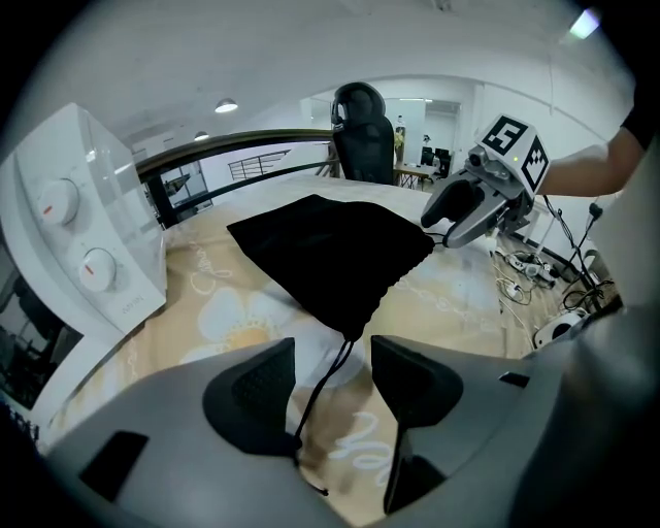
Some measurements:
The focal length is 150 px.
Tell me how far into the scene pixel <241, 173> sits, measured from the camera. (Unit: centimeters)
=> around 500.5 centimetres
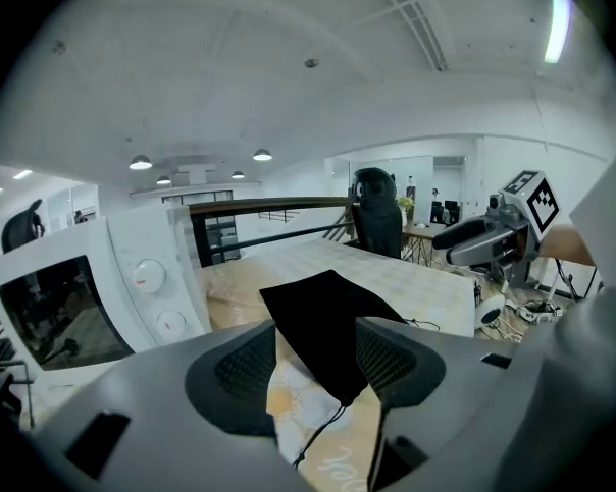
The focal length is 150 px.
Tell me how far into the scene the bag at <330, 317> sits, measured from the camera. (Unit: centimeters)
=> around 29.4 centimetres
